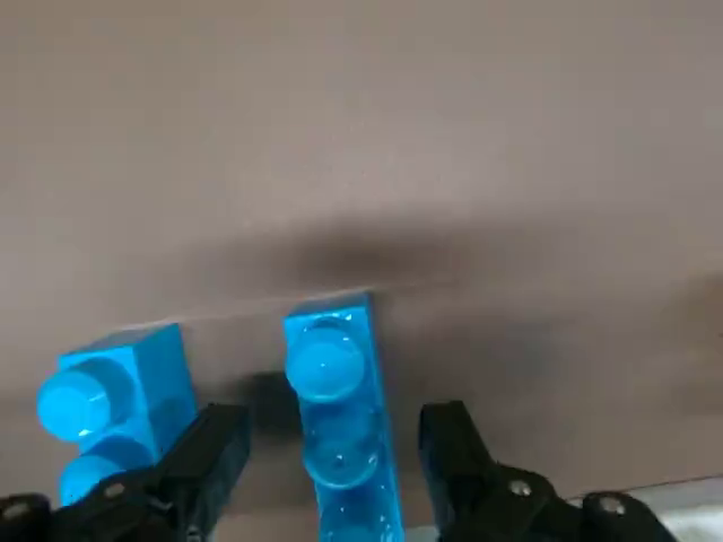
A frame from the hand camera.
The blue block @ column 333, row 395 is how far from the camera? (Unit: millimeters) The blue block @ column 333, row 395 sits about 145 millimeters away.
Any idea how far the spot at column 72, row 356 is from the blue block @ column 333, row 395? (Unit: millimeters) I get 102 millimeters.
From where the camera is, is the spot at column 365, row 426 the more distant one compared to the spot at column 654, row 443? no
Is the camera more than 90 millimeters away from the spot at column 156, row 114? yes
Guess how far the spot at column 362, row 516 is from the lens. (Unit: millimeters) I'd say 154 millimeters.
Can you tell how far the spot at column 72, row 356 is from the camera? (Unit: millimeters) I'd say 163 millimeters.
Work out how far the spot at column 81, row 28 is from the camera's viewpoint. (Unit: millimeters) The camera is 189 millimeters from the spot at column 81, row 28.
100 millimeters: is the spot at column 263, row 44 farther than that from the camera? yes
